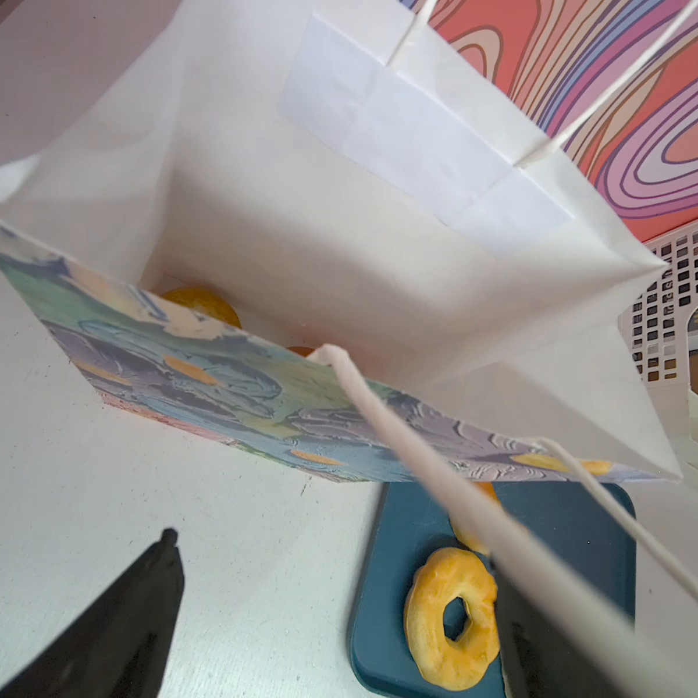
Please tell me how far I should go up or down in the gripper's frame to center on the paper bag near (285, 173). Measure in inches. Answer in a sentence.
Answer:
The TCP, moving up or down in the gripper frame to center on the paper bag near (285, 173), needs to go 2.8 inches up.
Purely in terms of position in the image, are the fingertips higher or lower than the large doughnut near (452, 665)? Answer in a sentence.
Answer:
The fingertips are higher in the image.
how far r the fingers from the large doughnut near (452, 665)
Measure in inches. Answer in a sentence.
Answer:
The large doughnut near (452, 665) is located 13.0 inches from the end effector's fingertips.
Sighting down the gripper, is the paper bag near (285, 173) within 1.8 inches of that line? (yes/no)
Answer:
No.
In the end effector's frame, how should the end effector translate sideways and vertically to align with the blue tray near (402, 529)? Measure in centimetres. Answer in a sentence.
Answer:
In the gripper's own frame, pointing the fingers straight at the blue tray near (402, 529) calls for a shift of 6.7 centimetres to the right and 22.9 centimetres down.
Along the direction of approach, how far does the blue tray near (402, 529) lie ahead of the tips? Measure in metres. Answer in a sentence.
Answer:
Moving straight along its axis, the tool tip reaches the level of the blue tray near (402, 529) after 0.197 metres.
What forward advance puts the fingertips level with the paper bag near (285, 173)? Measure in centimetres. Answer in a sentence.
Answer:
In the pointing direction, the distance still to close between the jaws and the paper bag near (285, 173) is 14.8 centimetres.
